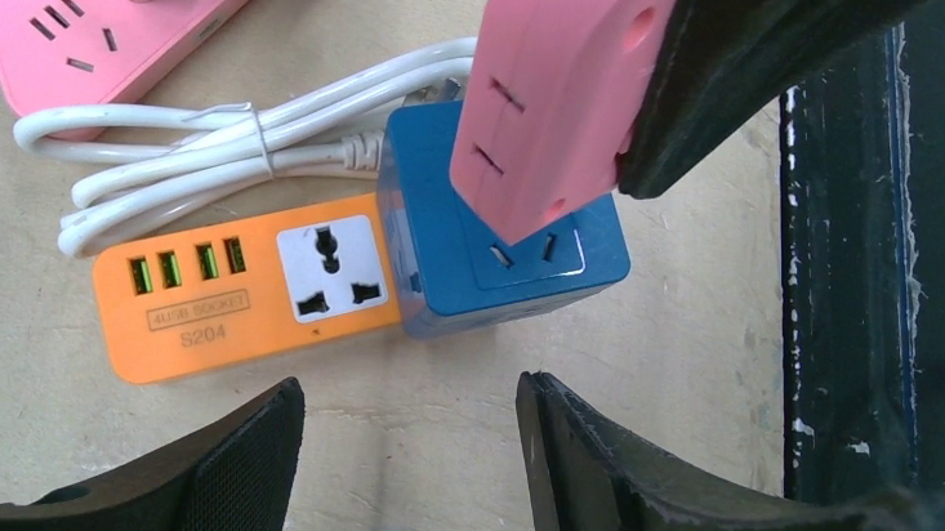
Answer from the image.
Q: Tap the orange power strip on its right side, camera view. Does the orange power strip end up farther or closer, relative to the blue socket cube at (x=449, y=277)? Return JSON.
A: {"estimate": "farther"}
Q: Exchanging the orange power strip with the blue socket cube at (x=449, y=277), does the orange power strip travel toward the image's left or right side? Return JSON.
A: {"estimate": "right"}
